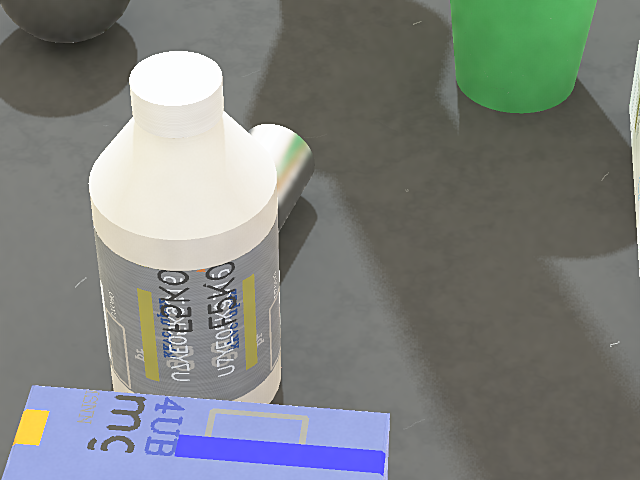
- please estimate depth for the spot at pixel (105, 266)
Report lengths in cm. Number only.
= 57.4
- Tell me the distance from the viewpoint to the bottle at (188, 241). Report lengths in cm. Number only.
= 54.7
- Where along the depth axis is the spot at pixel (63, 100), counting from the camera? Report lengths in cm. Number only.
= 76.3
- Tell me which of the spot at pixel (572, 250) and the spot at pixel (257, 205) sits nearer to the lens.
= spot at pixel (257, 205)
